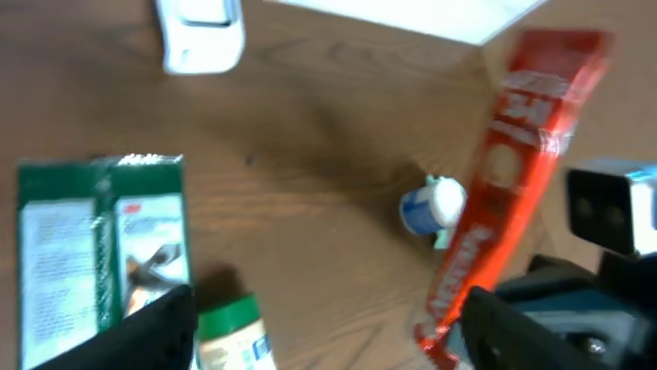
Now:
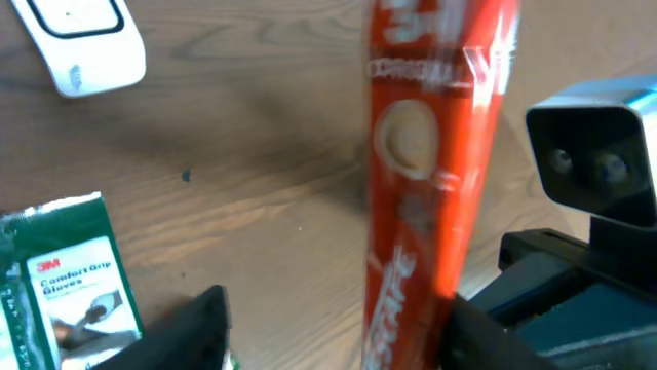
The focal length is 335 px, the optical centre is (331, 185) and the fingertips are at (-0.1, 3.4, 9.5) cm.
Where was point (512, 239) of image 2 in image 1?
[538, 258]
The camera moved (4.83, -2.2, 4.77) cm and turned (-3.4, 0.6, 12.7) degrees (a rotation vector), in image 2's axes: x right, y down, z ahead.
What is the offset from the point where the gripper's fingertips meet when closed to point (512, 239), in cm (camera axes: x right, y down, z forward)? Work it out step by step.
Same point in image 1: (538, 258)
Lens distortion: small
Without the rotation = (538, 258) rotated by (3.4, -0.6, -12.7) degrees = (540, 191)
Disparity in y = 191 - 239 = -48 px
Pixels from centre = 191 - 185 = 6 px
Depth = (focal length × move down - pixels from centre × move ahead) / disparity = (335 × (-2.2) - 6 × 4.77) / (-48) = (-737 - 28.62) / (-48) = -765.62 / (-48) = 16.0 cm
Right of the camera ≈ 8.8 cm
Down from the camera ≈ 2.6 cm
Offset = (right, down, depth) - fingertips = (8.8, 2.6, 16.0) - (-0.1, 3.4, 9.5) = (8.9, -0.8, 6.5) cm
Would the fingertips close on that exact spot? no
